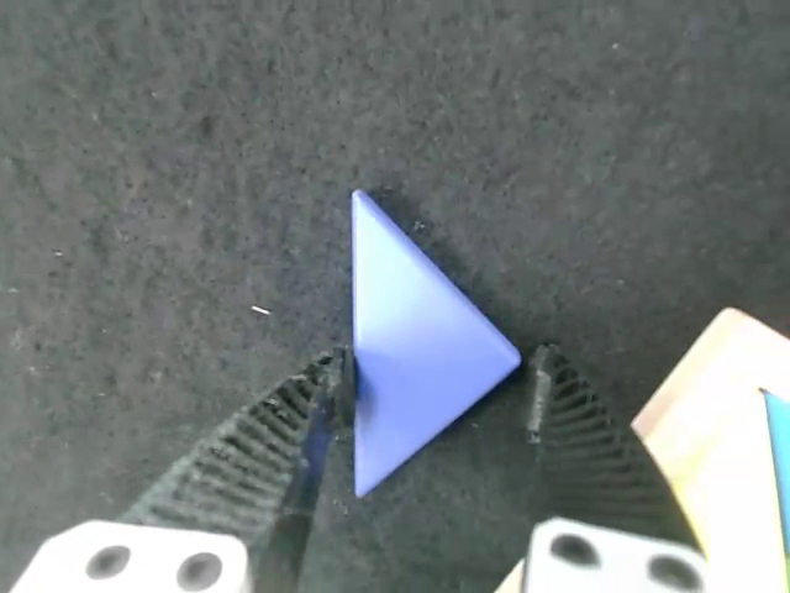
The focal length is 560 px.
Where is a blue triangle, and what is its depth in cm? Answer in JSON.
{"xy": [428, 352], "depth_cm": 11.9}
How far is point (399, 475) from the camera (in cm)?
14.1
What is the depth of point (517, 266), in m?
0.126
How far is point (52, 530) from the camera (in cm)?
16.5
